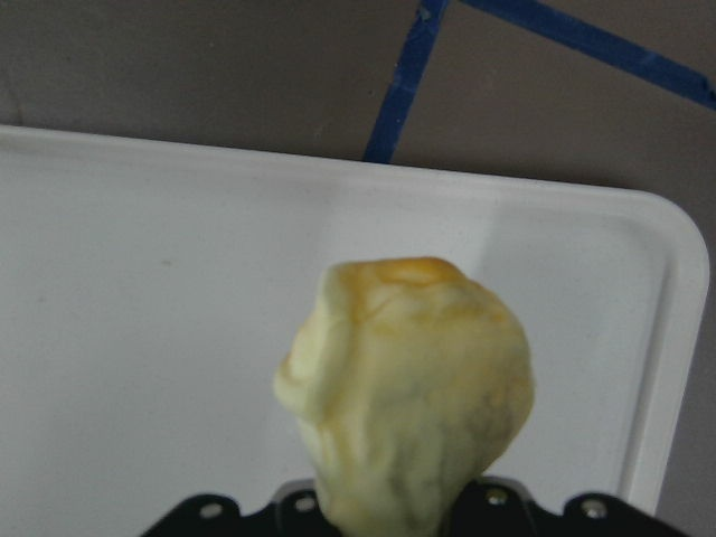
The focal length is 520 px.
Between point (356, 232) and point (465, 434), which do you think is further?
point (356, 232)

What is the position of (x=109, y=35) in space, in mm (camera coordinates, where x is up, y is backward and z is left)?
(82, -182, 88)

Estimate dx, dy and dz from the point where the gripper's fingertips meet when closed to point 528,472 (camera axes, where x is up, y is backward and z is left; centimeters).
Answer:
(-2.7, -5.6, -5.8)

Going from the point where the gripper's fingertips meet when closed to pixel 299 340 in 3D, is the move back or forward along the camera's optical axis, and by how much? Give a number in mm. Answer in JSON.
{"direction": "back", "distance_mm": 34}

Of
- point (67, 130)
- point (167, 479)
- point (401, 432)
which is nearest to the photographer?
point (401, 432)

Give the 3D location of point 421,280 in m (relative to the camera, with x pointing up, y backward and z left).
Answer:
(-0.003, -0.121, -0.014)

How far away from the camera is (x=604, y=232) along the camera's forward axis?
198mm

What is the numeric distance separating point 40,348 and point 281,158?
12.0cm

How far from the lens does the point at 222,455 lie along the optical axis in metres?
0.212

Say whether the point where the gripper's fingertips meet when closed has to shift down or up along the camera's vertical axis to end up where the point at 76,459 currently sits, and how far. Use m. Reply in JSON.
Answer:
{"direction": "down", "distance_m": 0.020}

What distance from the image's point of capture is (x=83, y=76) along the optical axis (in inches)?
7.25

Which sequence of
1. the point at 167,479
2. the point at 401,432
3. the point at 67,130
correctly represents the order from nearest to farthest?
the point at 401,432
the point at 67,130
the point at 167,479

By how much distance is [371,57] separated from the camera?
0.185 m

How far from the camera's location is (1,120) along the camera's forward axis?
0.186 metres

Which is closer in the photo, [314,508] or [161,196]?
[314,508]

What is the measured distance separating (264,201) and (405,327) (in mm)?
100

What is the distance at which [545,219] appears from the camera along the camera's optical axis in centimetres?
19.6

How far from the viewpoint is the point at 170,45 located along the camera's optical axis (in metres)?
0.183

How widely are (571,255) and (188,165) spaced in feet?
0.483

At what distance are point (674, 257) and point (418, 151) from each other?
4.22 inches

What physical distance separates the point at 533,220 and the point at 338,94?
0.086m

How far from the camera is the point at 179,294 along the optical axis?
0.653 ft

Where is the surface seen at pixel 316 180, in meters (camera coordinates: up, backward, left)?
(0.032, -0.192, 0.016)

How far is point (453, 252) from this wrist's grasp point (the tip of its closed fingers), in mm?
78

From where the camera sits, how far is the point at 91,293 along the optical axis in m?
0.198

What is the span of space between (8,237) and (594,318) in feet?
0.740
